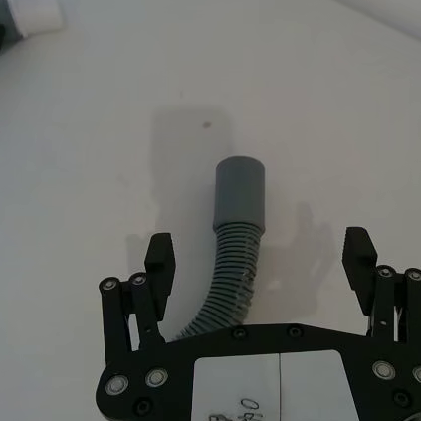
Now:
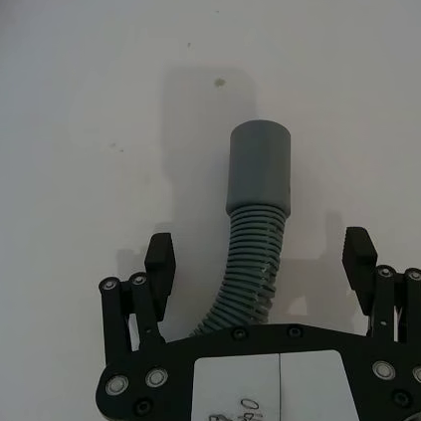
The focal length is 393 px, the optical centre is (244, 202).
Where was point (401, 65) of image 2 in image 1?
[354, 108]
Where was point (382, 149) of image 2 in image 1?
[338, 176]
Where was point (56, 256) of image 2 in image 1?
[70, 265]
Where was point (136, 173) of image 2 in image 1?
[136, 198]
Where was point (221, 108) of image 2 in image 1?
[206, 145]
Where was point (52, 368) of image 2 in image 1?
[67, 357]
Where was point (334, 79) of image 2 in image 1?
[299, 119]
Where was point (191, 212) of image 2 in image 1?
[181, 229]
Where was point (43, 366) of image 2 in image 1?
[59, 356]
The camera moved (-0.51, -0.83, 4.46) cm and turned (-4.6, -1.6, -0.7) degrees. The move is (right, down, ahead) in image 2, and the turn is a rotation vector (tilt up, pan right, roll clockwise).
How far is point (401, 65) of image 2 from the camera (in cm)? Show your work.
Same point in image 1: (354, 108)
Lens distortion: small
Without the rotation = (354, 108) rotated by (4.6, 1.6, 0.7) degrees = (370, 74)
Disparity in x = 370 - 401 = -31 px
Pixels from centre = 370 - 244 = 126 px
Depth = (focal length × move right - pixels from centre × move ahead) / disparity = (393 × (-0.51) - 126 × 4.46) / (-31) = (-200.43 - 561.96) / (-31) = -762.39 / (-31) = 24.6 cm
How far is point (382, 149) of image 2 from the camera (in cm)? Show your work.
Same point in image 1: (338, 176)
Lens distortion: small
Without the rotation = (338, 176) rotated by (4.6, 1.6, 0.7) degrees = (351, 145)
Disparity in x = 351 - 382 = -31 px
Pixels from centre = 351 - 244 = 107 px
Depth = (focal length × move right - pixels from centre × move ahead) / disparity = (393 × (-0.51) - 107 × 4.46) / (-31) = (-200.43 - 477.22) / (-31) = -677.65 / (-31) = 21.9 cm
